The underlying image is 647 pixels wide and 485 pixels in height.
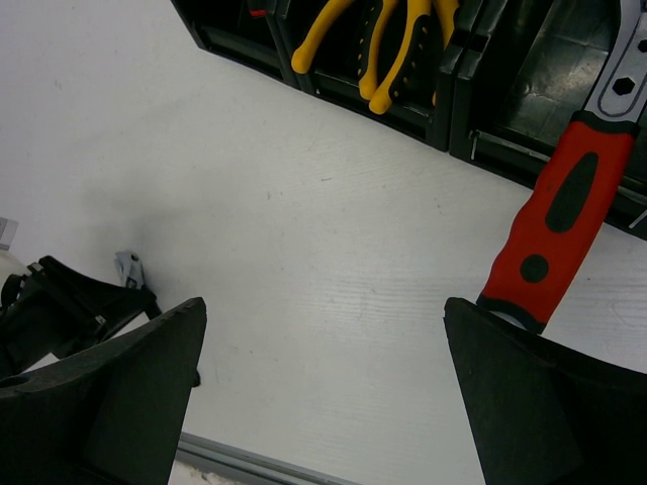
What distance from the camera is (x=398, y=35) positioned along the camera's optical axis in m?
0.243

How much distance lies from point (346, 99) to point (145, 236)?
0.313 meters

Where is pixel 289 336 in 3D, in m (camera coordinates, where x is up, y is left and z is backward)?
(-0.085, 0.036, -0.370)

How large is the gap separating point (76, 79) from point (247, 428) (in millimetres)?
472

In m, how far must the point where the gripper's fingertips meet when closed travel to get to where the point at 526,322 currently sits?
0.108

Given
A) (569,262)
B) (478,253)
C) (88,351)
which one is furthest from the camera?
(478,253)

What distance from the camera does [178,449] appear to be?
493 mm

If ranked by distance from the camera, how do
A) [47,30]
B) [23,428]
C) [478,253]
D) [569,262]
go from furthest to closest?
[47,30] → [478,253] → [569,262] → [23,428]

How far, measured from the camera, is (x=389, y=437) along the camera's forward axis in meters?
0.329

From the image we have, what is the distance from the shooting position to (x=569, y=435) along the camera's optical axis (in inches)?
2.88

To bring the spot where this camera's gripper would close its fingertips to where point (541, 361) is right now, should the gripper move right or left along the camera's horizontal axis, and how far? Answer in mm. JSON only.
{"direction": "right", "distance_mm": 48}

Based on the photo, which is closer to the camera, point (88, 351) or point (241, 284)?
point (88, 351)

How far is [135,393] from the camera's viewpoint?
0.095 metres

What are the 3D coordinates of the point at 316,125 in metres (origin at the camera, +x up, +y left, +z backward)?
(0.097, 0.009, -0.323)

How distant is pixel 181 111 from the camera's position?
0.403m

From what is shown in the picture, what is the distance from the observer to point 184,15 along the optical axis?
12.23 inches

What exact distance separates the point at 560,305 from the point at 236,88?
0.315 metres

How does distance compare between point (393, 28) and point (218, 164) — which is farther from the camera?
point (218, 164)

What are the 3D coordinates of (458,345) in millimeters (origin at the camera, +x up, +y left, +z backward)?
(-34, -44, -133)

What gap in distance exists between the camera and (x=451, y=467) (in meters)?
0.304

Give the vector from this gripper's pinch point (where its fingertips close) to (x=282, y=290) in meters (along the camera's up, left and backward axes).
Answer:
(-0.018, 0.040, -0.218)

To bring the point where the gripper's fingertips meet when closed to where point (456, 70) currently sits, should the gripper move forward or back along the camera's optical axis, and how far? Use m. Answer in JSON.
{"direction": "forward", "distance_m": 0.040}

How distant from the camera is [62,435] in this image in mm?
69

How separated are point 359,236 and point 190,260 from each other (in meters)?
0.207

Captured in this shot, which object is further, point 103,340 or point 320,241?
point 103,340

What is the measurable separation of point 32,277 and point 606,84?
456mm

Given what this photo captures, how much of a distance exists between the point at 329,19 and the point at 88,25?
15.08 inches
